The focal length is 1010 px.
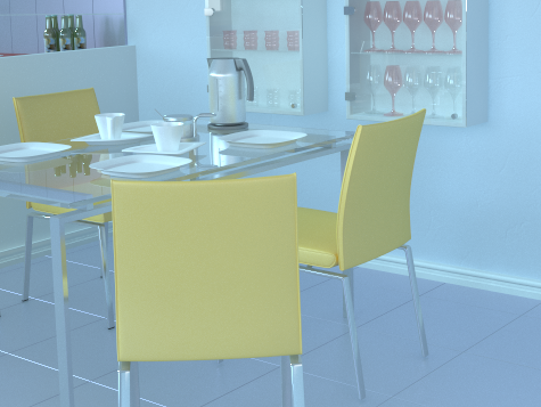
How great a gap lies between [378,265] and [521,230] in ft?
1.86

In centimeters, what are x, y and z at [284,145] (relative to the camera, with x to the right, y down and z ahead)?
(4, -16, 286)

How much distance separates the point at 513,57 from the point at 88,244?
1.89 m

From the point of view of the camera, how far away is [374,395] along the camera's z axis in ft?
8.65

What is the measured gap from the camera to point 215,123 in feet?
10.5

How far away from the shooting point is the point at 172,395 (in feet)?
8.70

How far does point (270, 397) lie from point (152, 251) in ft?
2.83

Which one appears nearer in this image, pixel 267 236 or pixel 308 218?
pixel 267 236

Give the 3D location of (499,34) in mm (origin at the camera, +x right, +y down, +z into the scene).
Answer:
(738, -546, 3284)

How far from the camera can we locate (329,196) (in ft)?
12.5

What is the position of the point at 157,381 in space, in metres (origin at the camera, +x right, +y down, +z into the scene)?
(-0.30, 0.48, 2.74)

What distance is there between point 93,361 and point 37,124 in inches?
35.0

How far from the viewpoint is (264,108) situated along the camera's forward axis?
3.72 m

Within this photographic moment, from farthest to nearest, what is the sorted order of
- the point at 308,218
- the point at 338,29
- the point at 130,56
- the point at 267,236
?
the point at 130,56, the point at 338,29, the point at 308,218, the point at 267,236

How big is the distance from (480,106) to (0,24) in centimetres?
255

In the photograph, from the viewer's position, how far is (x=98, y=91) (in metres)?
4.15

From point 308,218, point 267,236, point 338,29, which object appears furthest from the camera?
point 338,29

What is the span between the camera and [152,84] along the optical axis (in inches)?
168

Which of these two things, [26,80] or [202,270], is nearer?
[202,270]

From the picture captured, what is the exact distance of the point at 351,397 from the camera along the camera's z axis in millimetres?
2625

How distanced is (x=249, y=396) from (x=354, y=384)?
11.1 inches

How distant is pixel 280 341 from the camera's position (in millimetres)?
1981

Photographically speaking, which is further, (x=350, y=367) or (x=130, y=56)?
(x=130, y=56)
